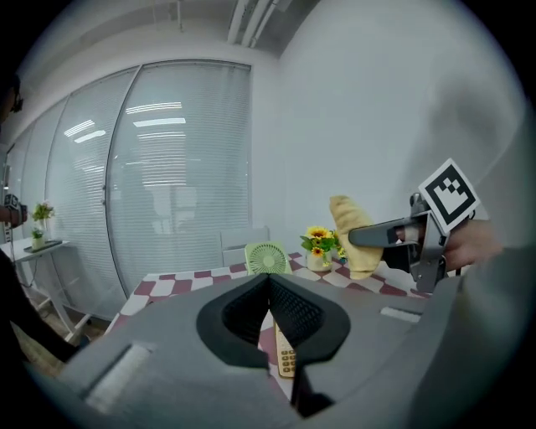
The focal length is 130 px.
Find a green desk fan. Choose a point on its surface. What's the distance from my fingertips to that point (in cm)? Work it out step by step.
Where the fingertips would meet: pixel (276, 270), depth ≈ 11.0 cm
Green desk fan: pixel (266, 256), depth ≈ 37.0 cm
Ahead = object depth - fingertip depth = 37.0 - 11.0 = 26.0 cm
Right of the fingertips ≈ -1.2 cm
Down from the fingertips ≈ 8.0 cm
Straight-line distance = √(ahead² + right² + down²) = √(26.0² + (-1.2)² + 8.0²) = 27.2 cm
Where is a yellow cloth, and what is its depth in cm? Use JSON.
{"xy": [348, 216], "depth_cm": 18.8}
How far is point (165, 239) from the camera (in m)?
0.70
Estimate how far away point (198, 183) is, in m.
0.76
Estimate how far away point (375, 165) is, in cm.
35.2
